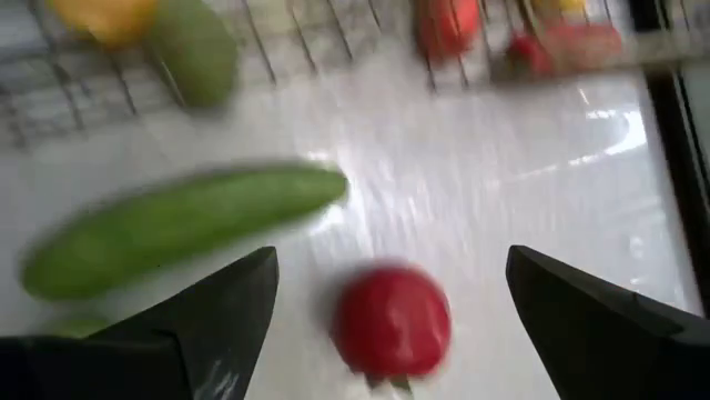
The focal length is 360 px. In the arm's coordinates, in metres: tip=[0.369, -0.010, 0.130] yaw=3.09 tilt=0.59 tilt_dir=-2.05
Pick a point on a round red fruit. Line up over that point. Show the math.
Round red fruit: at (391, 320)
Going straight down, the gripper lands at: (318, 264)
Gap right in the image ≈ 0.030 m
Gap up in the image ≈ -0.029 m
Image right, in the arm's axes = (cos(yaw), sin(yaw)) = (cos(3.09), sin(3.09)) = (-0.999, 0.052)
Image up, in the arm's axes = (-sin(yaw), cos(yaw)) = (-0.052, -0.999)
Move = gap right × image right + gap up × image up = 0.030 × (-0.999, 0.052) + (-0.029) × (-0.052, -0.999) = (-0.028, 0.031) m
New position = tip + move = (0.369, -0.010) + (-0.028, 0.031) = (0.341, 0.021) m
Length of the move = √((-0.028)² + 0.031²) = 0.042 m
Lined up to begin with (within 0.02 m)? 0.042 ≥ 0.02, so no
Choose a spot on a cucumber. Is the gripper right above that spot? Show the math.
Cucumber: at (182, 227)
Going straight down, the gripper lands at: (318, 264)
Gap right in the image ≈ -0.076 m
Gap up in the image ≈ 0.018 m
Image right, in the arm's axes = (cos(yaw), sin(yaw)) = (cos(3.09), sin(3.09)) = (-0.999, 0.052)
Image up, in the arm's axes = (-sin(yaw), cos(yaw)) = (-0.052, -0.999)
Move = gap right × image right + gap up × image up = -0.076 × (-0.999, 0.052) + 0.018 × (-0.052, -0.999) = (0.075, -0.022) m
New position = tip + move = (0.369, -0.010) + (0.075, -0.022) = (0.444, -0.032) m
Length of the move = √(0.075² + (-0.022)²) = 0.078 m
Lined up (within 0.02 m)? 0.078 ≥ 0.02, so no
